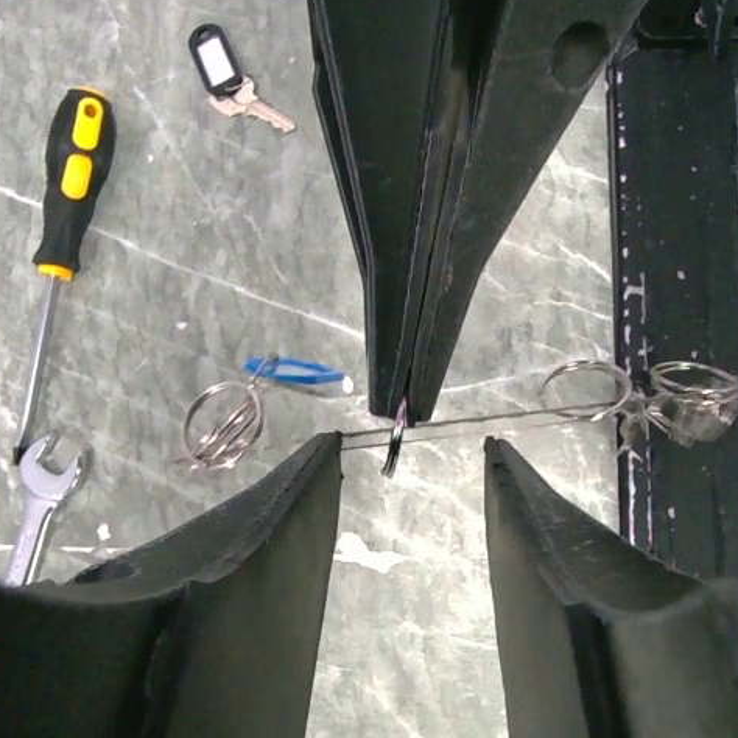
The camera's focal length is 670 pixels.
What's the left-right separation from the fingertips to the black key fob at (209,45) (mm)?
127 millimeters left
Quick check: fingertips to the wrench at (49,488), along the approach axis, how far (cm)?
8.2 centimeters
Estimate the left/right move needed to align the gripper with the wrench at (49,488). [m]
0.190 meters left
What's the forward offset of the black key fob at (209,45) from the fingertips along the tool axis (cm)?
29.9 centimeters
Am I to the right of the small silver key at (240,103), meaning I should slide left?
Yes
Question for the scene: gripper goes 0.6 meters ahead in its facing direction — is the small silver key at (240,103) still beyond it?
No
